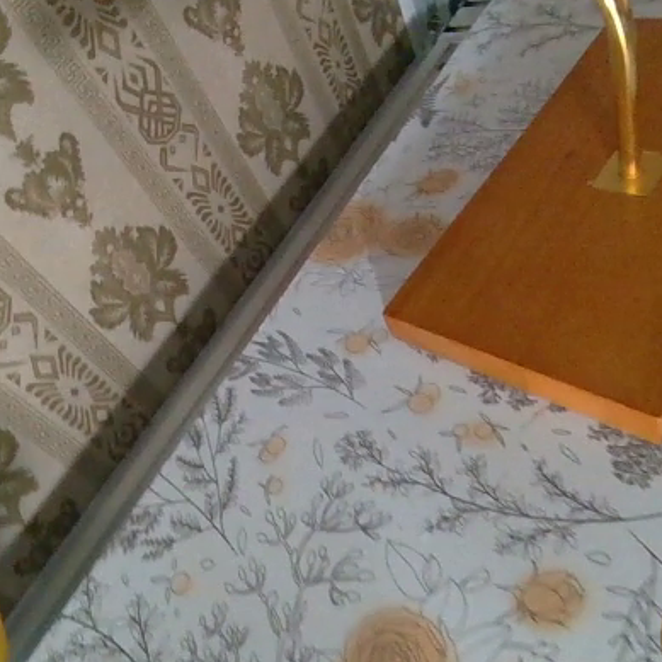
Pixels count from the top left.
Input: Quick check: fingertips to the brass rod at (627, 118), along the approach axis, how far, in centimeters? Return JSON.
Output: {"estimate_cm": 20.3}
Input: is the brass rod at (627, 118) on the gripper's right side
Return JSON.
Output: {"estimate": true}
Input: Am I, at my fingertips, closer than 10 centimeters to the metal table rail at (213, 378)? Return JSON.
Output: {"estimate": false}
